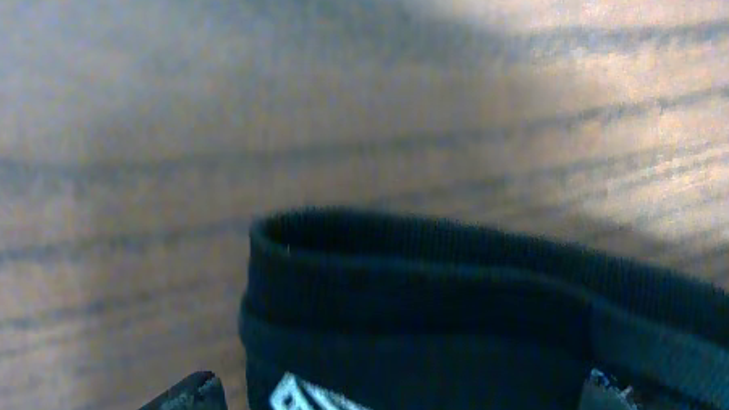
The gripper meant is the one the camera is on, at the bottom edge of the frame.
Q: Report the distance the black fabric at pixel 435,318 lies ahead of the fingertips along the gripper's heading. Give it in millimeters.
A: 13mm
